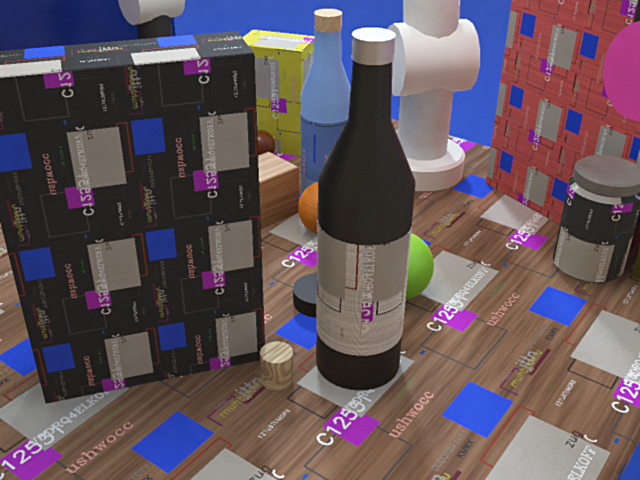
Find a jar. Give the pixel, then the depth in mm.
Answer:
(598,219), 754 mm

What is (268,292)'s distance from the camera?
78.0cm

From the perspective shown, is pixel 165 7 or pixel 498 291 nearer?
pixel 498 291

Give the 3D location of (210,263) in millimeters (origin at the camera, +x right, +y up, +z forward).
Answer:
(-89, -19, 620)

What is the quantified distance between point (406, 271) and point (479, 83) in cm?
345.1

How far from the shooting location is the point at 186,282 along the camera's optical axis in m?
0.622

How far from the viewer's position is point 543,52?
84.3cm

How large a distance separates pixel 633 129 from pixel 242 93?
438mm

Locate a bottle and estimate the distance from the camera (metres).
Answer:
(364, 229), 0.572 metres

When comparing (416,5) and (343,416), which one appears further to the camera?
(416,5)

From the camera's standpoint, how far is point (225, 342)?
667mm

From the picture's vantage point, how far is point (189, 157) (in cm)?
56.5

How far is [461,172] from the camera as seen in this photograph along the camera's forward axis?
97.7 cm

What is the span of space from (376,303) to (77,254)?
236 millimetres

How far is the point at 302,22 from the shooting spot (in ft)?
15.571

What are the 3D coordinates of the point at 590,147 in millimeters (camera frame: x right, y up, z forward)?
(294, 101, 827)

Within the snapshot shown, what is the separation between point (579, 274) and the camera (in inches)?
31.22

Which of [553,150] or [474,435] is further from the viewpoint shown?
[553,150]

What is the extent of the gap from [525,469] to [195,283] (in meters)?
0.300
